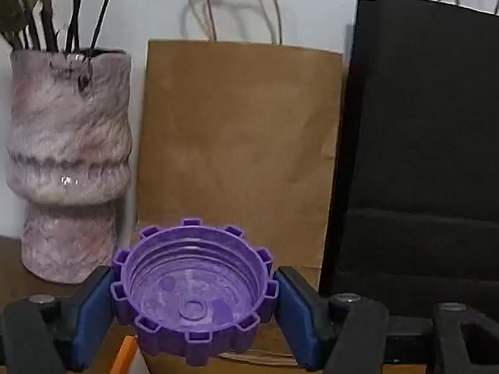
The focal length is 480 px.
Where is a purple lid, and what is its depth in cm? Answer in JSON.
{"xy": [193, 289], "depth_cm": 15.0}
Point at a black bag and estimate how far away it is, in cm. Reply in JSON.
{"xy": [463, 105], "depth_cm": 39.6}
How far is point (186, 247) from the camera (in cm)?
15.6
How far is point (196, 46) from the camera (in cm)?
48.8
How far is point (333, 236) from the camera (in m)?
0.464
